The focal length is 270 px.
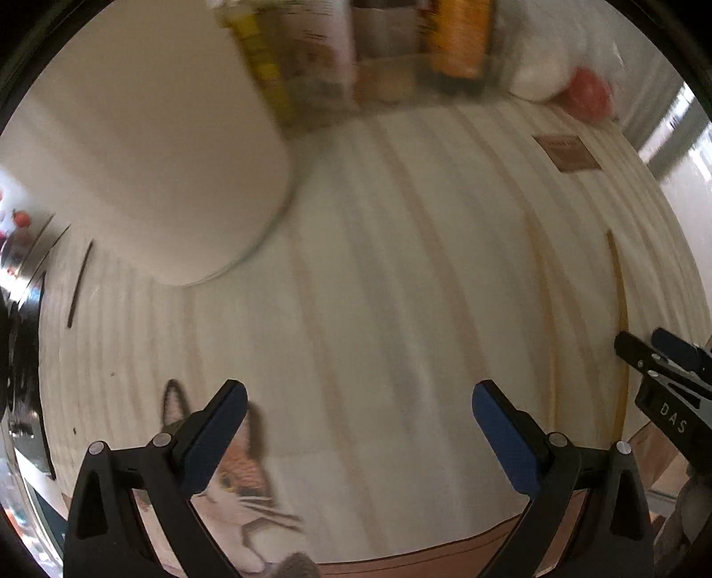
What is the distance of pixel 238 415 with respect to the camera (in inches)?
3.63

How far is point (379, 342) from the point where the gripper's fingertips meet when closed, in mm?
23

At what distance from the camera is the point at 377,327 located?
0.148 m

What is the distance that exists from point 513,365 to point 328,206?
0.501ft

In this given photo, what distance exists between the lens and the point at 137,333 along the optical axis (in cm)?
16.8

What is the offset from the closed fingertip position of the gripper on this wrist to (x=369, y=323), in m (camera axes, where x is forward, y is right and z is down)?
(0.019, 0.006, -0.023)

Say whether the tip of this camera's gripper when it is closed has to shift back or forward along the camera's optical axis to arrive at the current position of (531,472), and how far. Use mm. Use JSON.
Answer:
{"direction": "back", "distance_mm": 75}

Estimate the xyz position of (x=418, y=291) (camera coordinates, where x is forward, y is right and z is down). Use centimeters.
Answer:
(15.1, 3.3, -0.6)

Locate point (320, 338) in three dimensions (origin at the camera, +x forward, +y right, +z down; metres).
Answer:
(0.150, -0.022, 0.021)

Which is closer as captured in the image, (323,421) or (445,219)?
(323,421)

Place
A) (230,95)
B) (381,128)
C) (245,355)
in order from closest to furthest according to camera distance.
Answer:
(230,95) → (245,355) → (381,128)

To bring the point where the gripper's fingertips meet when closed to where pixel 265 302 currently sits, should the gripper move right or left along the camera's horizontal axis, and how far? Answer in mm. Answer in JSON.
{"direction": "left", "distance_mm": 58}

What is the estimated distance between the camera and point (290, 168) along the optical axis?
0.183 meters

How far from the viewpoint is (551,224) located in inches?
6.00

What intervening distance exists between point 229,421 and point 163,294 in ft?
0.480

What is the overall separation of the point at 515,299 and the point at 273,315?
0.478ft

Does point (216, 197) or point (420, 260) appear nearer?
point (216, 197)

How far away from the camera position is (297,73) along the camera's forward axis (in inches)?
6.50

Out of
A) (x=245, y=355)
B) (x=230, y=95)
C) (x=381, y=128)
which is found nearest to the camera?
(x=230, y=95)

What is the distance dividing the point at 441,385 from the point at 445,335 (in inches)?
1.07

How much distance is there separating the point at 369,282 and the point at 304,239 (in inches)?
2.03

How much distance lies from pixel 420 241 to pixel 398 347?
0.065 m

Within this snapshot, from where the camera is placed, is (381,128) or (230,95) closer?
(230,95)

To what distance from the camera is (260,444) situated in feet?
0.446

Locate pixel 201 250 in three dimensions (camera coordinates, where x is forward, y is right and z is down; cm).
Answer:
(14.6, -9.8, -3.1)

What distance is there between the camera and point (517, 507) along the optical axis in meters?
0.108

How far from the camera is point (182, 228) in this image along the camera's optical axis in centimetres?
12.4
